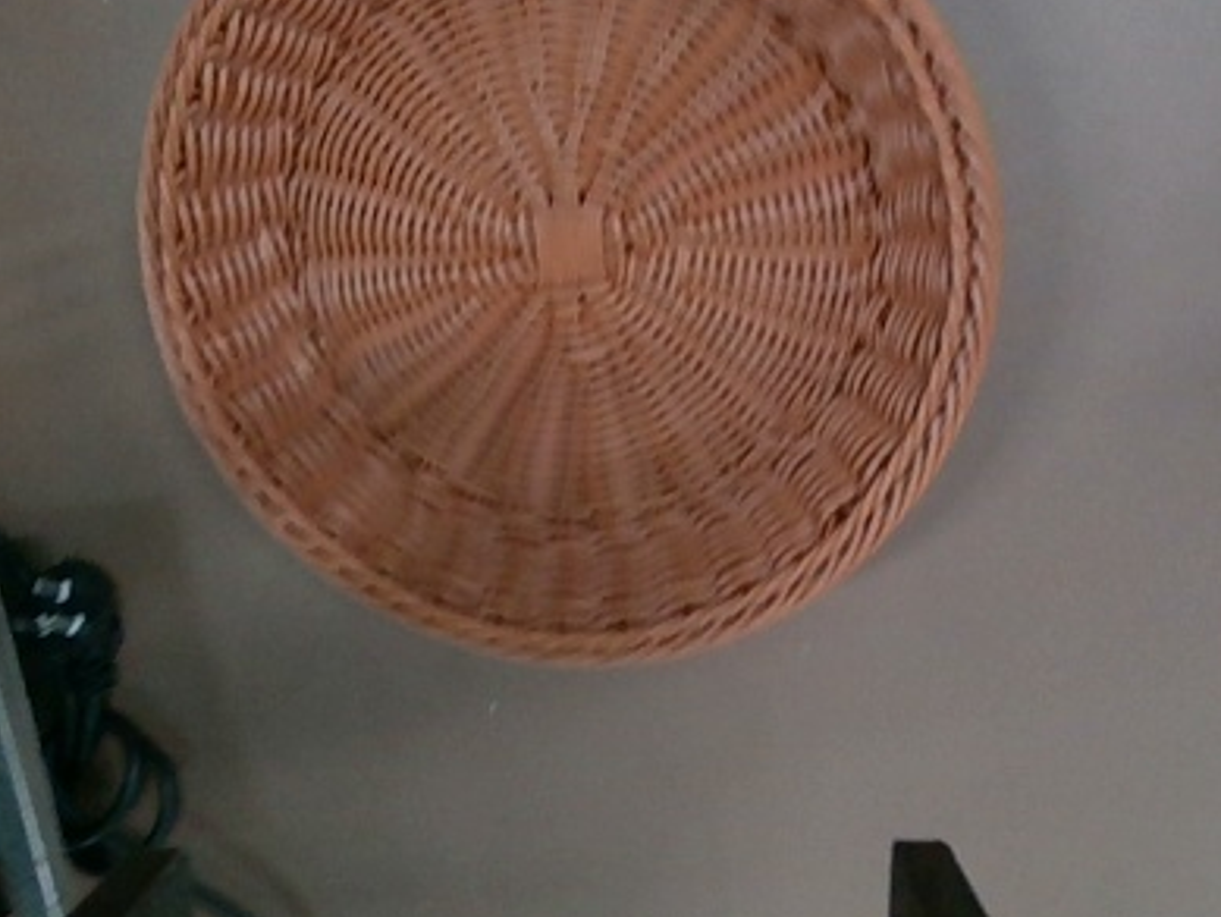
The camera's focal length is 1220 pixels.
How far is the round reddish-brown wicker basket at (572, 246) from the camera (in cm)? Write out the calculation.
True span ~ 29.3 cm
Edge pixels: (180, 29), (960, 420)
Apparent span = sqrt((960 - 180)**2 + (420 - 29)**2) = 873 px
Distance = focal length * true span / apparent span = 1220 * 29.3 / 873 = 40.9 cm
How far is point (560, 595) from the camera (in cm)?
45.9
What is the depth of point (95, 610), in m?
0.49
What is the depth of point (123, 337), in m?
0.49
